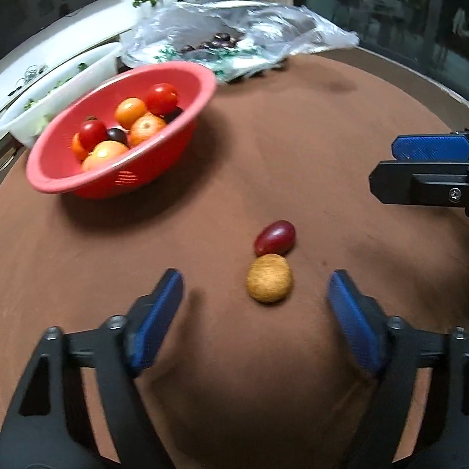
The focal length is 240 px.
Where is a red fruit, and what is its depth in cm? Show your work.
Location: (274, 237)
Edges: (255, 239), (296, 237)
Size in the image = √((296 - 255)² + (239 - 237)²) = 41 px
Physical size ≈ 2.5 cm
Depth = focal length × physical size / size in the image = 240 × 2.5 / 41 = 14.6 cm
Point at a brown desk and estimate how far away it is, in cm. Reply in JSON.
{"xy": [361, 123], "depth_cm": 23.0}
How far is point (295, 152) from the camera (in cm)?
20.5
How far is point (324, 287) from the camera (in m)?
0.136
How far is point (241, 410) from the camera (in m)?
0.096
